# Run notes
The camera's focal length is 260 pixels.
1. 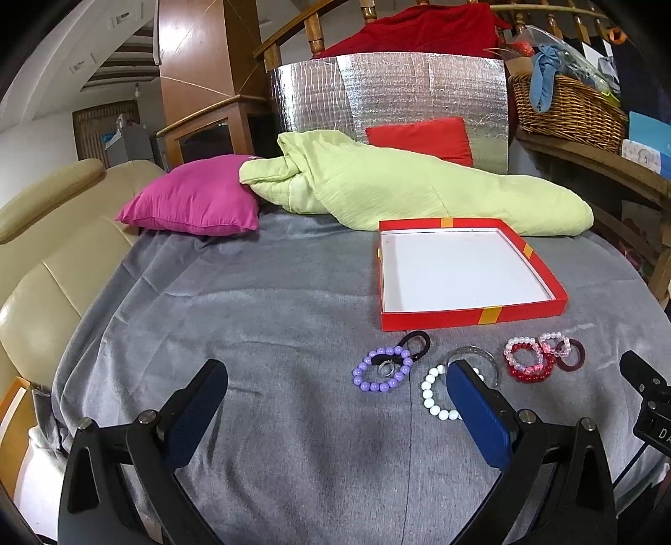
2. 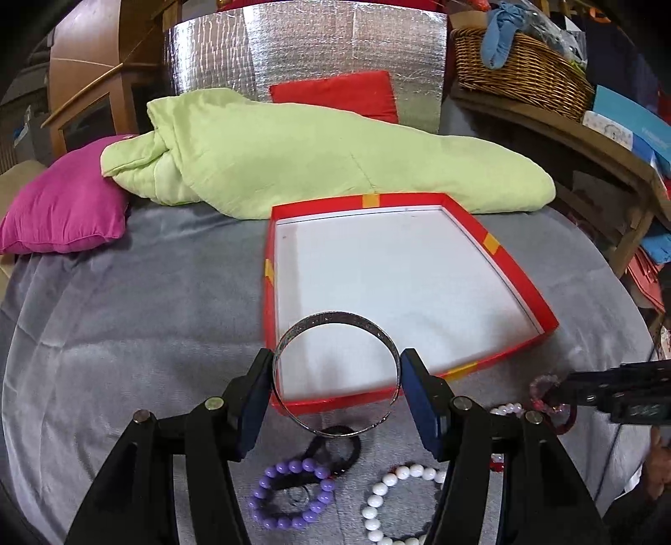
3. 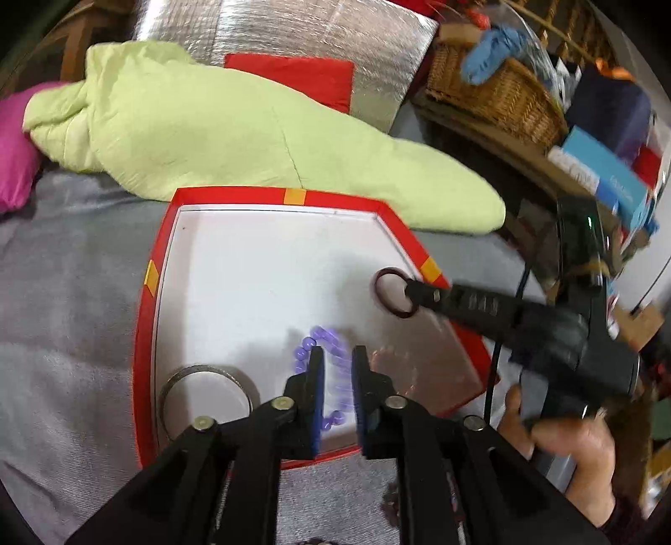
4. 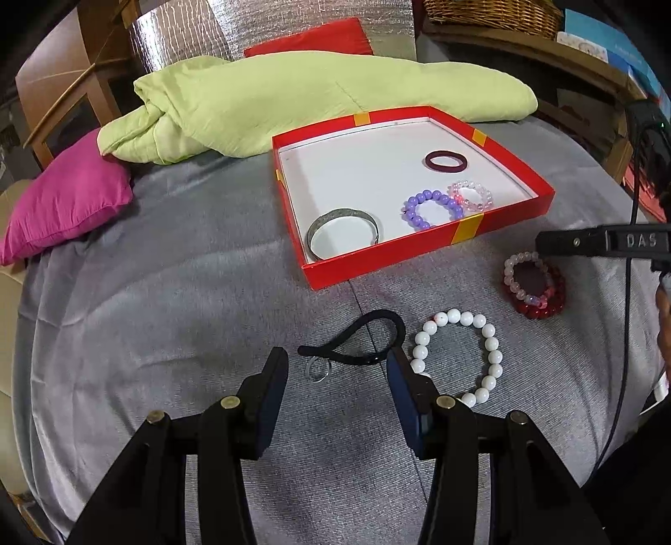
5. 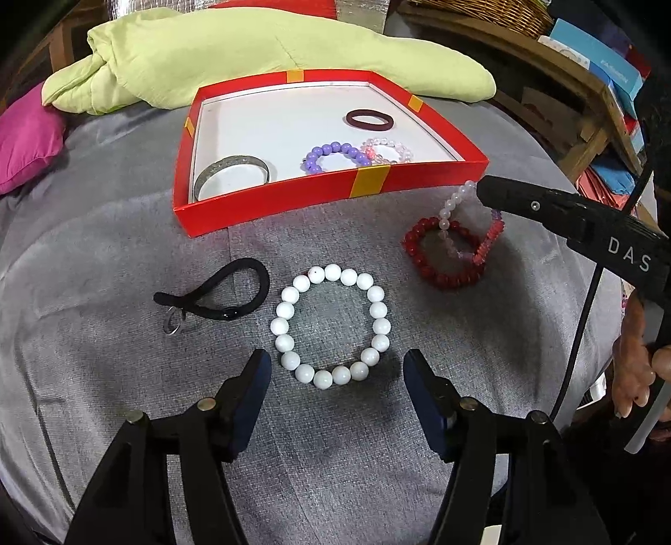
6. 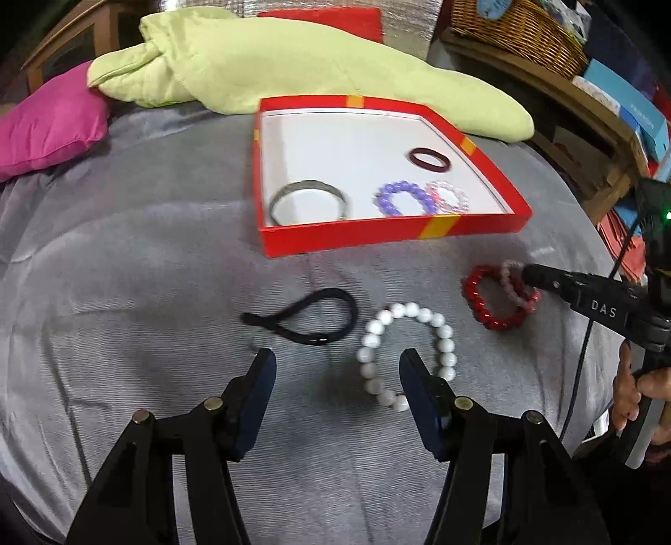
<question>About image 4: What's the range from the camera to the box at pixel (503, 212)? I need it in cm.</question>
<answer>18.1</answer>
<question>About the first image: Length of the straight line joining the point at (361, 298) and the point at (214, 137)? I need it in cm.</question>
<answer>95.1</answer>
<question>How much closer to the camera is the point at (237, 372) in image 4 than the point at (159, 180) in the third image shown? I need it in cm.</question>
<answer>6.7</answer>
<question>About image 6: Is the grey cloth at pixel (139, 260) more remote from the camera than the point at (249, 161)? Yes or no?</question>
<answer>No</answer>
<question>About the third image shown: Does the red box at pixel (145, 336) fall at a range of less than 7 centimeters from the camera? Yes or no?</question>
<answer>No</answer>
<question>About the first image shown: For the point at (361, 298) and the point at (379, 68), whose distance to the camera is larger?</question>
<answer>point at (379, 68)</answer>
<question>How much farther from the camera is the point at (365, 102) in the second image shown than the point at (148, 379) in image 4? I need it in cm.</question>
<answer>51.1</answer>
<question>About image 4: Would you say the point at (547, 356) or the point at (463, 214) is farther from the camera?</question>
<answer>point at (463, 214)</answer>
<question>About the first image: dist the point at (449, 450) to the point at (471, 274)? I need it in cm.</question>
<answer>26.5</answer>
